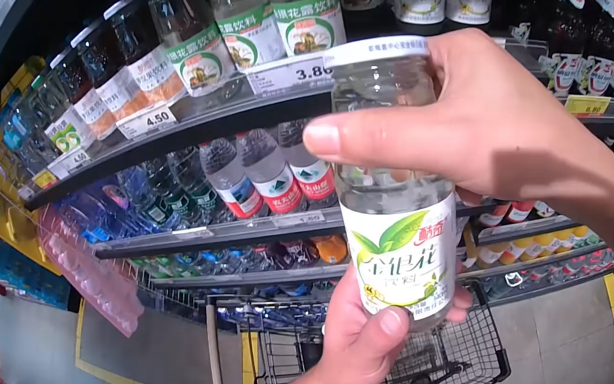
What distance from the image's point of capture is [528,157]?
0.082 metres

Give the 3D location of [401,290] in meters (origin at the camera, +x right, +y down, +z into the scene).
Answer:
(0.047, 0.050, 0.137)

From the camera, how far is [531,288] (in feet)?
3.374

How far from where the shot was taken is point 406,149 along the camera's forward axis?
9.6 centimetres

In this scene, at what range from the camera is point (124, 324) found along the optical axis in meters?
0.768

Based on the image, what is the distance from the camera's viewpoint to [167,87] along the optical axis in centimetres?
29.0

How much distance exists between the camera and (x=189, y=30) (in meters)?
0.239

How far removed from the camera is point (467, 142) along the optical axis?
89 millimetres

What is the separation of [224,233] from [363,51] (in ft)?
1.688

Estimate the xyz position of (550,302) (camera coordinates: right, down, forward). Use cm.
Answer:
(133.6, 61.4, 109.8)

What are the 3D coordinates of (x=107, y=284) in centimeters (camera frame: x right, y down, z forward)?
(-64.5, 26.7, 71.7)

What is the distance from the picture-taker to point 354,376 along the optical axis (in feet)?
0.536

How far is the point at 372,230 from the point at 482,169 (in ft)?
0.192

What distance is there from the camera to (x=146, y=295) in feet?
2.900
